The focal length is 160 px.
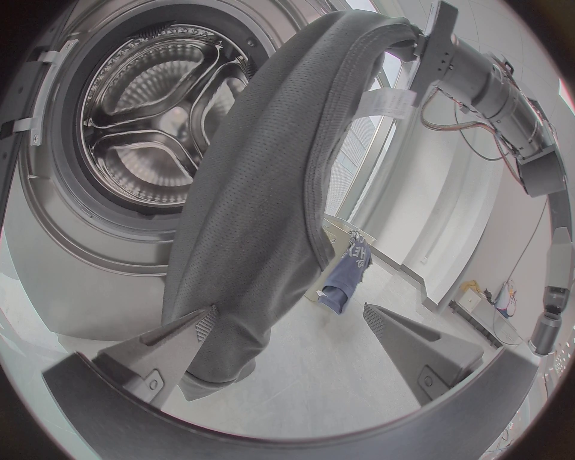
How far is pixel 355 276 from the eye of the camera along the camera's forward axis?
51.0cm

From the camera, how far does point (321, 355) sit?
41.8cm

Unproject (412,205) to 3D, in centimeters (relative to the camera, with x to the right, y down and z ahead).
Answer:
(162.4, -31.1, 166.8)

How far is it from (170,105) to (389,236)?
235.5 centimetres

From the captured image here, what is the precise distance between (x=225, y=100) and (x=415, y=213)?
88.76 inches

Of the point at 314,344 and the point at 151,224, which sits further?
the point at 314,344

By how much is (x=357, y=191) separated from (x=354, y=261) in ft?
5.079

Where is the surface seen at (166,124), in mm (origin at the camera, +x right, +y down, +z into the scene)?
(-310, -271, 287)

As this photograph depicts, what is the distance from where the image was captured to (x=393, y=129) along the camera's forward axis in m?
1.565

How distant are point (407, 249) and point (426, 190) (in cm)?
82.4

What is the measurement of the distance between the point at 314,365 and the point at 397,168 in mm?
2319

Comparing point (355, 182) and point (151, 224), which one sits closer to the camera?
point (151, 224)

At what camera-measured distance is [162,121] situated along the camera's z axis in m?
0.277

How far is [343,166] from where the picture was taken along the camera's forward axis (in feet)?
5.244

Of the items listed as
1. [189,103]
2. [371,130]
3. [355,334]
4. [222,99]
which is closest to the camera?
[189,103]

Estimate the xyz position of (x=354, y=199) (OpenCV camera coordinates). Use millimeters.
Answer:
(844, -383, 1830)

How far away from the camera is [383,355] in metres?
0.475

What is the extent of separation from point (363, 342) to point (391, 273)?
4.851ft

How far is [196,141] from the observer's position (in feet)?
1.182

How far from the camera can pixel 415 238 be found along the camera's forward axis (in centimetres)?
166.2

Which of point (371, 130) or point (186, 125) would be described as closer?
point (186, 125)

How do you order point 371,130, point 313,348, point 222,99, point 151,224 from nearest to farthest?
point 151,224
point 222,99
point 313,348
point 371,130

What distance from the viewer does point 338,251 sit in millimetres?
568
